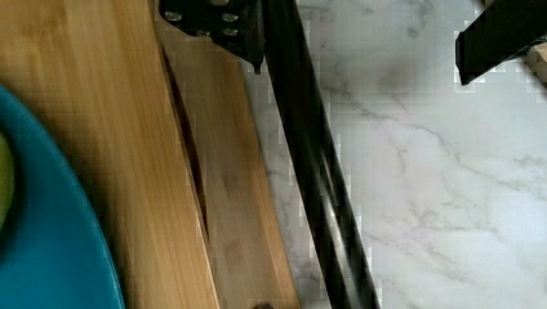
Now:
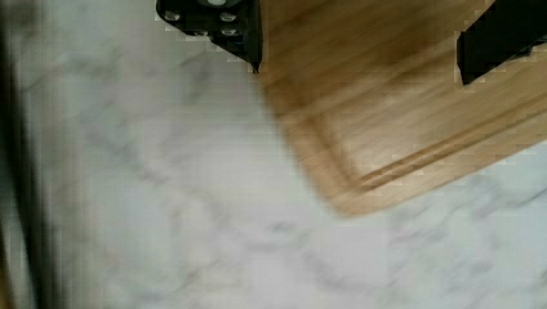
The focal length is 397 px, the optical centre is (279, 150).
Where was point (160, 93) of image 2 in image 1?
[382, 26]
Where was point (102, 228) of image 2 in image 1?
hidden
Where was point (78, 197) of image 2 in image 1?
hidden
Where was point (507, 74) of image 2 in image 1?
out of view
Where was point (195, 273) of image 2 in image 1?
[425, 216]
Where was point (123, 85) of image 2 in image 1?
[341, 22]
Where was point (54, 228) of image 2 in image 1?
[267, 172]
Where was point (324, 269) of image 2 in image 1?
out of view
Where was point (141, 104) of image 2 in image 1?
[361, 40]
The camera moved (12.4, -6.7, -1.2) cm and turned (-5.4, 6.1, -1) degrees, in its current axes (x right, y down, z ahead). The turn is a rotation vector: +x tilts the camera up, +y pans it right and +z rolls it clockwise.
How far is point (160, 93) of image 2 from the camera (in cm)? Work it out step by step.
In image 1: (382, 26)
Lens distortion: small
Corrected for the turn = (382, 26) rotated by (5.4, -6.1, 1) degrees = (343, -12)
Parallax in x = 343 - 160 = 183 px
Pixels from centre = 343 - 279 = 64 px
Depth = (focal length × move right - pixels from centre × move ahead) / parallax = (397 × 12.4 - 64 × (-1.2)) / 183 = (4922.8 - (-76.8)) / 183 = 4999.6 / 183 = 27.3 cm
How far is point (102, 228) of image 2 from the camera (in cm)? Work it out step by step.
In image 1: hidden, so can't triangulate
Estimated depth ≈ 28.4 cm
